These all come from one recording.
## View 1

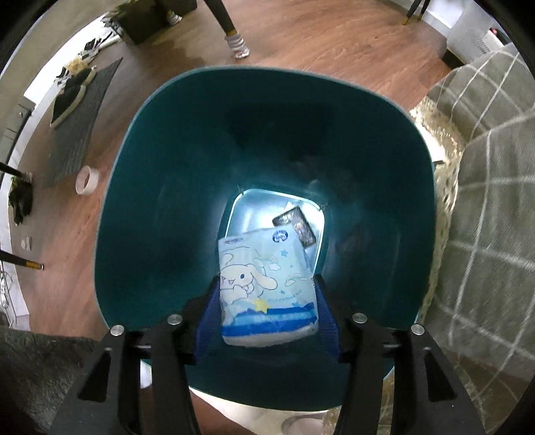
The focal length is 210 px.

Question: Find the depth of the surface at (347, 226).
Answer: About 0.277 m

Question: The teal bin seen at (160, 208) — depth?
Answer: About 0.186 m

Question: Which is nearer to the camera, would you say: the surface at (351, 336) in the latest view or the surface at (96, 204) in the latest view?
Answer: The surface at (351, 336) in the latest view

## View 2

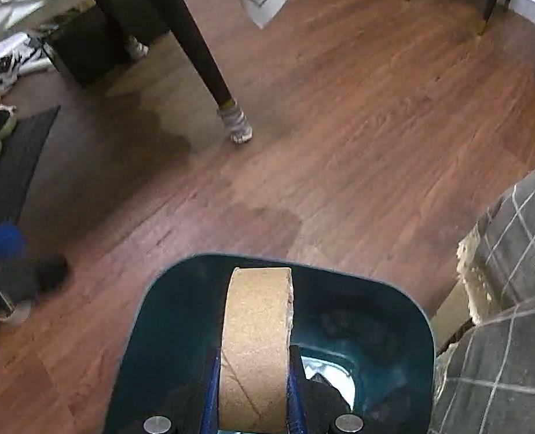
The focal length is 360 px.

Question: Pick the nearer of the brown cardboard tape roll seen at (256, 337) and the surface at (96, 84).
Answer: The brown cardboard tape roll seen at (256, 337)

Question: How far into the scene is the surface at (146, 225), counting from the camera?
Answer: About 0.636 m

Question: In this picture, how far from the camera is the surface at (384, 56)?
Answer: About 0.837 m

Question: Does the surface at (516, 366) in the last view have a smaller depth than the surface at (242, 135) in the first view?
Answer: Yes

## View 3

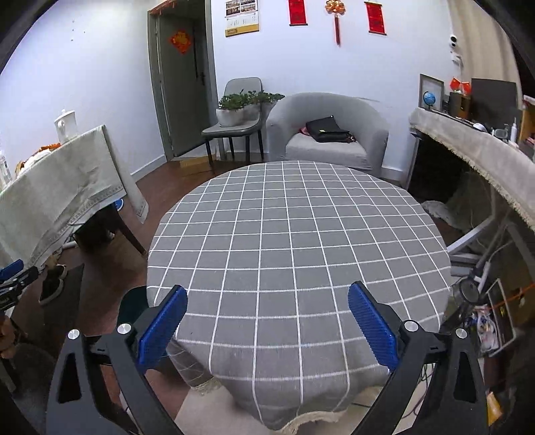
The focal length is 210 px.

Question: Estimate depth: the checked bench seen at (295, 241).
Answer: About 0.276 m

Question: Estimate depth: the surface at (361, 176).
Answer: About 0.427 m

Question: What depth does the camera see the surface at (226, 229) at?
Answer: About 0.303 m

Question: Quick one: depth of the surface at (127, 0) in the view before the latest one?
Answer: About 0.828 m

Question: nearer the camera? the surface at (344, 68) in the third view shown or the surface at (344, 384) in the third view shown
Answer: The surface at (344, 384) in the third view shown

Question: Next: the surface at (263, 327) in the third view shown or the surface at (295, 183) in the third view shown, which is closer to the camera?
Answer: The surface at (263, 327) in the third view shown

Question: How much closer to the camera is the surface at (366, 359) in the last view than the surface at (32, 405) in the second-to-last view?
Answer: 0.332 m

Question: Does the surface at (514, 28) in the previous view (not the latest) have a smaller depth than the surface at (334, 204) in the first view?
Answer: No

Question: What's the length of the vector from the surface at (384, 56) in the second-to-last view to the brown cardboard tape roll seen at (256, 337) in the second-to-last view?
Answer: About 0.922 m

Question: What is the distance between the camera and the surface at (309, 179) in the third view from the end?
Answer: About 0.328 m

